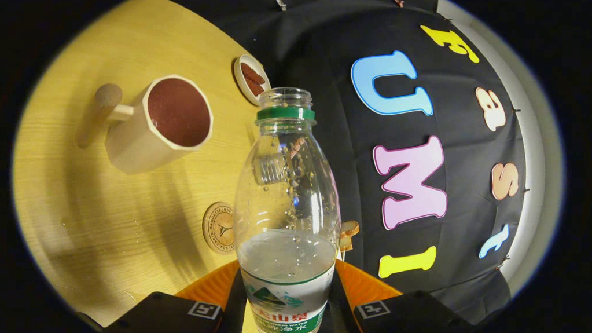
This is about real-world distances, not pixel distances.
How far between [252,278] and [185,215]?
0.217m

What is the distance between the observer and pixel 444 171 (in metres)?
0.549

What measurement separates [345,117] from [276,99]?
23.19 inches

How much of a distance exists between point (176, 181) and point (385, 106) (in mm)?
672

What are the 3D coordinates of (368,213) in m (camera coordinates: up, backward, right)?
(-0.192, -0.631, 0.263)

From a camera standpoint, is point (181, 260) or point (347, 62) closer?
point (181, 260)

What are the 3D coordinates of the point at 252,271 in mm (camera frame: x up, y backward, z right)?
(-66, -88, -24)

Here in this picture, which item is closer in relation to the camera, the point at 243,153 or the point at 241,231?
the point at 241,231

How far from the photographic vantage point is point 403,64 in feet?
1.844

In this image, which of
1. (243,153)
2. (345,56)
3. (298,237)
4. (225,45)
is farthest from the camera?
(345,56)

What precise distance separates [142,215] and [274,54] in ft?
2.730

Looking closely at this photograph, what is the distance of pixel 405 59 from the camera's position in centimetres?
55.6

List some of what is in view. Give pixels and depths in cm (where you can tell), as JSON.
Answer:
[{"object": "light wooden table", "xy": [88, 208]}, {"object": "round wooden coaster", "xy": [219, 226], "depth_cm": 29.4}, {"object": "green neck ring", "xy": [286, 113]}, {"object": "wooden handle", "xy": [101, 113]}]

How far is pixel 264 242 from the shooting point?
0.293 feet

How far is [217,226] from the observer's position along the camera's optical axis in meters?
0.290

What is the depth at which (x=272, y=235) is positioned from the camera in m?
0.089

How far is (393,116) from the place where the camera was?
593 mm

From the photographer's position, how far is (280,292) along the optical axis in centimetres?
8.2
